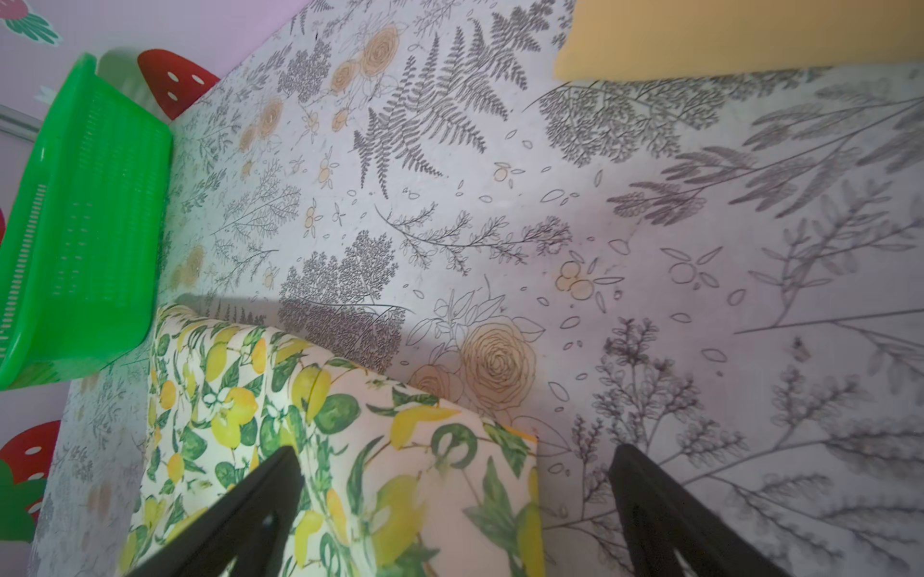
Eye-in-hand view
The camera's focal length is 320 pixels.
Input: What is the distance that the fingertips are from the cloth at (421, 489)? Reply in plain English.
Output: From the fingertips, the distance to the cloth at (421, 489) comes to 30 mm.
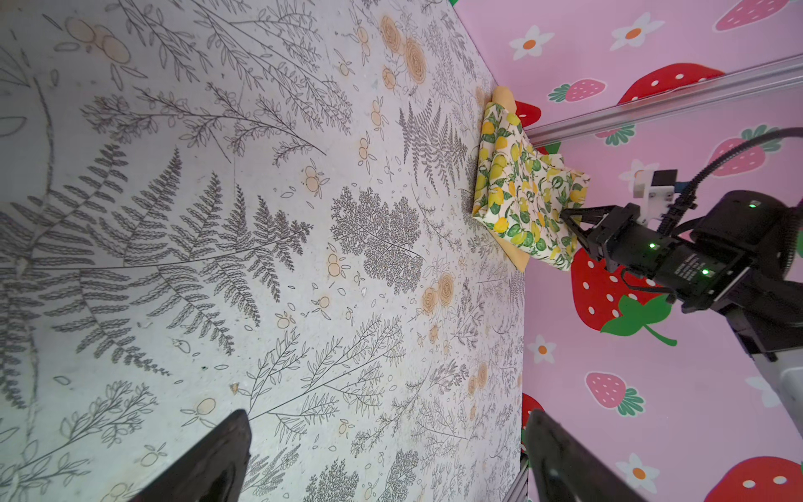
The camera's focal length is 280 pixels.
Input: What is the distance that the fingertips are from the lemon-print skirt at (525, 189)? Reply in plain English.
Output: From the fingertips, the distance to the lemon-print skirt at (525, 189) comes to 417 mm.
